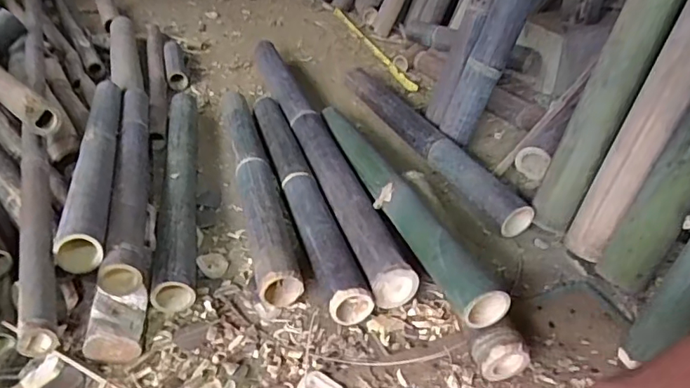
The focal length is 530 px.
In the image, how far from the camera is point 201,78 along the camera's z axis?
1397mm

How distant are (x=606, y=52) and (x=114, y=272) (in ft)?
2.56

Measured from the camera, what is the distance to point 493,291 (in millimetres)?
641

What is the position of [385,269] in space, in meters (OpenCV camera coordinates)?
(0.055, 0.107, 0.741)

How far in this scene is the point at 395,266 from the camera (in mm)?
739

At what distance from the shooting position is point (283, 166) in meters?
0.96

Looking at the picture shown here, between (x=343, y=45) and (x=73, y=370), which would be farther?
(x=343, y=45)

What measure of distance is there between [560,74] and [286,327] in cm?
95.9

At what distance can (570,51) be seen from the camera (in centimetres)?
129.2

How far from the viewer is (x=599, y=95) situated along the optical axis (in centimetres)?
84.1

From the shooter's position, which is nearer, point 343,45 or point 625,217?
point 625,217

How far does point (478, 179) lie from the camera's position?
94.7 centimetres

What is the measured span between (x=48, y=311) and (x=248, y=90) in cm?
91.6

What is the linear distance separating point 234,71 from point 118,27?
0.38 m

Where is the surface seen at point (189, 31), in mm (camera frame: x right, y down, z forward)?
(-510, -531, 1716)

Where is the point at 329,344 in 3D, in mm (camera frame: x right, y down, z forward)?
(-22, 208, 721)

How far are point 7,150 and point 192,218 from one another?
1.309 feet

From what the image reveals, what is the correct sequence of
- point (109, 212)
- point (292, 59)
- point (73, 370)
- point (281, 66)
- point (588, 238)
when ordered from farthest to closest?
point (292, 59), point (281, 66), point (588, 238), point (109, 212), point (73, 370)

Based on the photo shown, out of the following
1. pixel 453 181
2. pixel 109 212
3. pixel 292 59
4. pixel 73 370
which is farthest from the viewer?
pixel 292 59

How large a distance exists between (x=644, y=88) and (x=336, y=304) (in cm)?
54.4

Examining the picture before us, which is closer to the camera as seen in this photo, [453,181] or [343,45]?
[453,181]

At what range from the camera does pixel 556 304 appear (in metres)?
0.78

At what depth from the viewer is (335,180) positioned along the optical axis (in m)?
0.92
